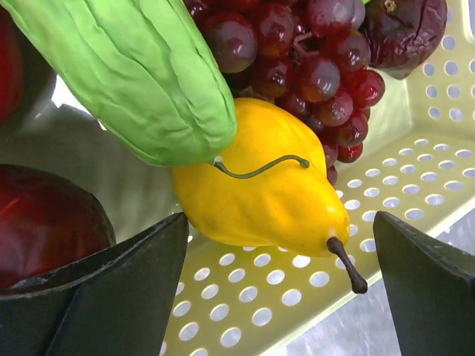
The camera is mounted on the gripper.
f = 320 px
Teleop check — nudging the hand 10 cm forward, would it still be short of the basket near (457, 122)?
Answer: no
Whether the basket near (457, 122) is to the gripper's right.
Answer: yes
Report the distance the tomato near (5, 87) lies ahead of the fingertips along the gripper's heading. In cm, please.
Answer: roughly 1.3 cm
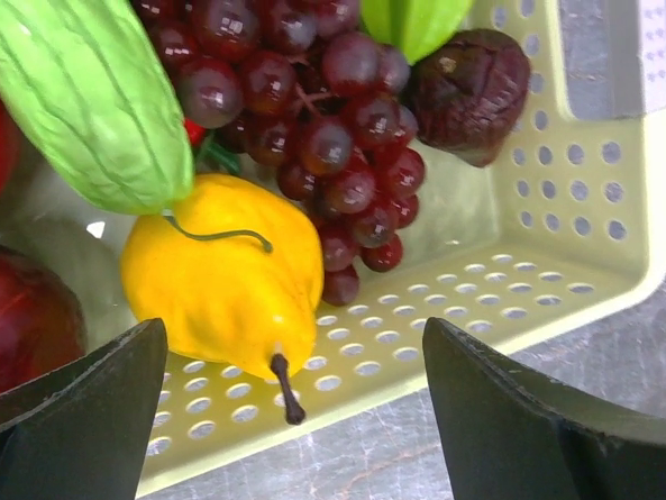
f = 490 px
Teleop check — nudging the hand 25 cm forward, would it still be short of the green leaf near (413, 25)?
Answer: no
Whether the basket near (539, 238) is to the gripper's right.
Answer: yes
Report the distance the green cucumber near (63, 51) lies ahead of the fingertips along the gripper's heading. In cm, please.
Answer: roughly 3.5 cm
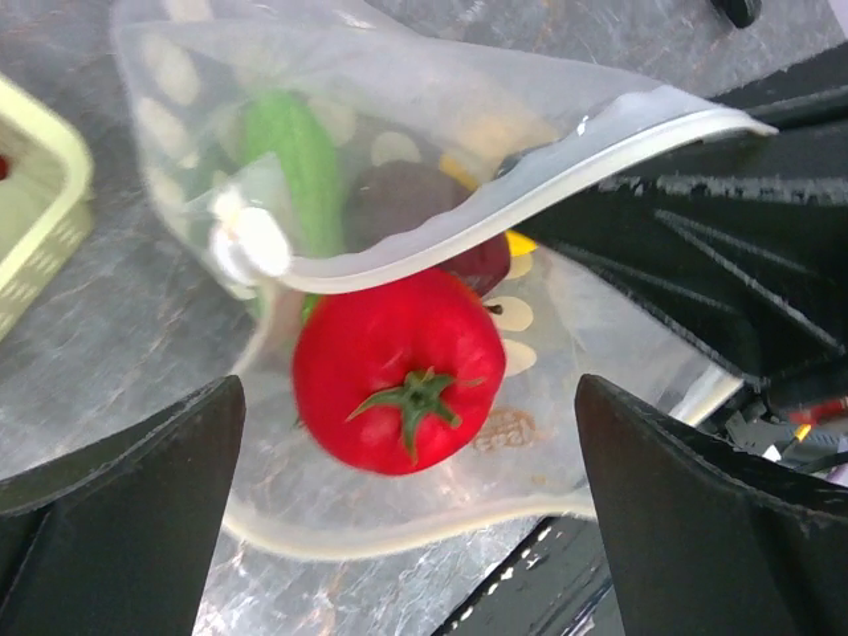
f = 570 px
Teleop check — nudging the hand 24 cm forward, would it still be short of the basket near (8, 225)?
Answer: no
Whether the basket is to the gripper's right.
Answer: no
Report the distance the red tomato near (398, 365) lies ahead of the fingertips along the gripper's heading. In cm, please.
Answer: roughly 2.2 cm
